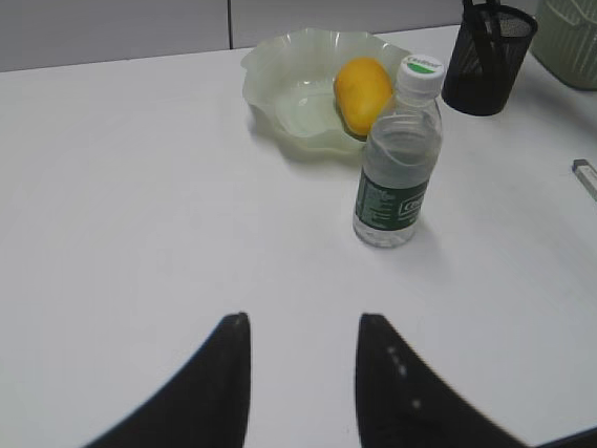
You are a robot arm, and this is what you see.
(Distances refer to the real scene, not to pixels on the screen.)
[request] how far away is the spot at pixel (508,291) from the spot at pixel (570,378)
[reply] Approx. 8.0 centimeters
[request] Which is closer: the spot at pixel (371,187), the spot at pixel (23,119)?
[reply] The spot at pixel (371,187)
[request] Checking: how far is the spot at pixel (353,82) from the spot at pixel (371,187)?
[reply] Approx. 19.1 centimeters
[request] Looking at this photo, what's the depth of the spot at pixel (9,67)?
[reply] Approx. 62.6 centimeters
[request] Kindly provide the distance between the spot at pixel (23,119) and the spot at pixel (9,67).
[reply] Approx. 10.8 centimeters
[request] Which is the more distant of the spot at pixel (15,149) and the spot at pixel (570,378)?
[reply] The spot at pixel (15,149)
